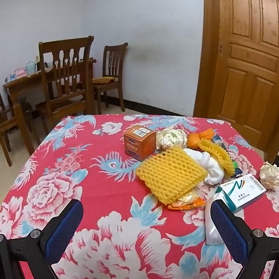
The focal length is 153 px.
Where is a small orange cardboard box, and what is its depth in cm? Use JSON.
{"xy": [139, 142], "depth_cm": 26.1}
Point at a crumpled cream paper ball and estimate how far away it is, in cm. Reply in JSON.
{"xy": [171, 137], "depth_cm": 28.9}
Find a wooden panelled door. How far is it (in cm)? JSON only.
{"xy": [250, 62], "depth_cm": 101.8}
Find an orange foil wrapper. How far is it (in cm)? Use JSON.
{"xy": [182, 205], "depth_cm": 20.0}
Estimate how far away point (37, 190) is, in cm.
21.3
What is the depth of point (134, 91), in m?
1.840
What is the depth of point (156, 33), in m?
1.253
